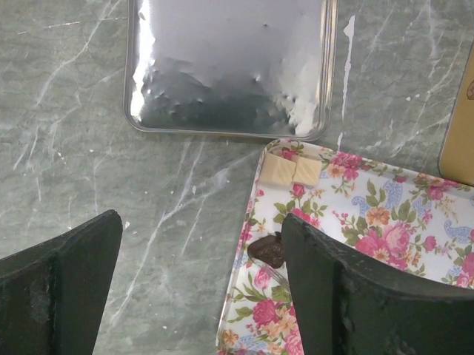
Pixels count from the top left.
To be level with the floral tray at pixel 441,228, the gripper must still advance 89 millimeters.
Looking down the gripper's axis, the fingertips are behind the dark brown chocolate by 58 millimeters.
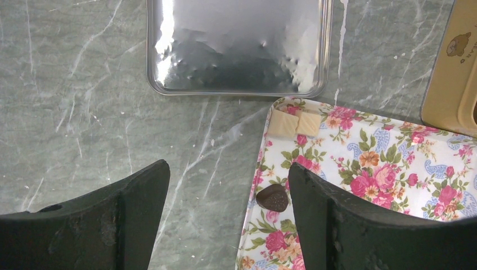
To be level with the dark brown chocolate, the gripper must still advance 32 millimeters.
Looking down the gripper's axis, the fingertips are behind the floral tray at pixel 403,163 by 80 millimeters.
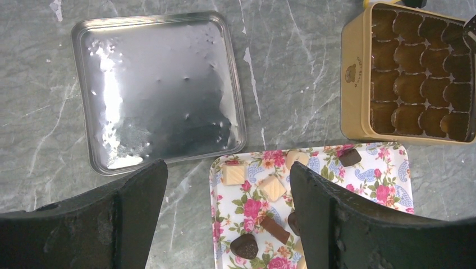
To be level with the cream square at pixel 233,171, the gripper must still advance 76 millimeters.
